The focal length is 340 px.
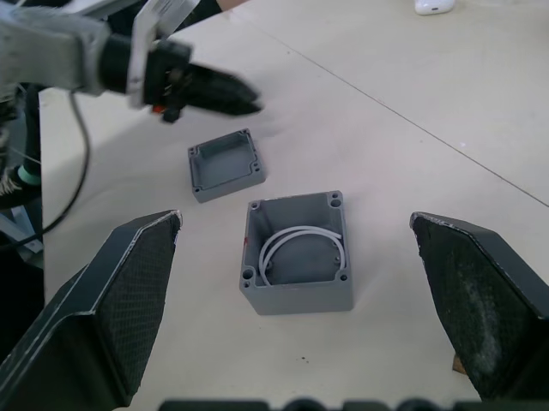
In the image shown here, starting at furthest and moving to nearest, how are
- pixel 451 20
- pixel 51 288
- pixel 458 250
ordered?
1. pixel 451 20
2. pixel 51 288
3. pixel 458 250

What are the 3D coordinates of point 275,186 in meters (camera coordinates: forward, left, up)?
(0.314, -0.001, 0.016)

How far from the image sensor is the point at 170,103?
11.48 inches

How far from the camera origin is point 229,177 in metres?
0.330

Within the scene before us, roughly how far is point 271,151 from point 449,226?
277mm

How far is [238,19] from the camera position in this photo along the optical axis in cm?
60.2

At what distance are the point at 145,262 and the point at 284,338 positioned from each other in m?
0.166

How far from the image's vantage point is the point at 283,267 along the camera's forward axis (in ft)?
0.793

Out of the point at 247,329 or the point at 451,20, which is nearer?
the point at 247,329

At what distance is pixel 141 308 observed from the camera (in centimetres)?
7.3

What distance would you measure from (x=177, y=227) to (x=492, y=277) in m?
0.084

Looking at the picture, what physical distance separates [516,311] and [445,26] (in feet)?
1.573

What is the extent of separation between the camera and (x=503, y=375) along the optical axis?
0.063 meters

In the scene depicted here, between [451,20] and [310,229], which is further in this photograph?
[451,20]

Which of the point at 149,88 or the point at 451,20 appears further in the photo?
the point at 451,20

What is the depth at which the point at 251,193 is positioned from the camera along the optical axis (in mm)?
314

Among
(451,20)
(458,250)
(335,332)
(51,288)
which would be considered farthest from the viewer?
(451,20)

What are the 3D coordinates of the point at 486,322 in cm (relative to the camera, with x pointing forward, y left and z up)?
(6.8, -4.4, -2.5)

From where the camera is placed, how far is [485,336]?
0.068m

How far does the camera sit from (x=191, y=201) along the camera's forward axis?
1.057ft

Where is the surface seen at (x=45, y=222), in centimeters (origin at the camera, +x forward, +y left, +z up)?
(34.6, 23.9, -2.0)

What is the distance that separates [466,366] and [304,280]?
0.518ft

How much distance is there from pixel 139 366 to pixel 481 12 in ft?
1.795
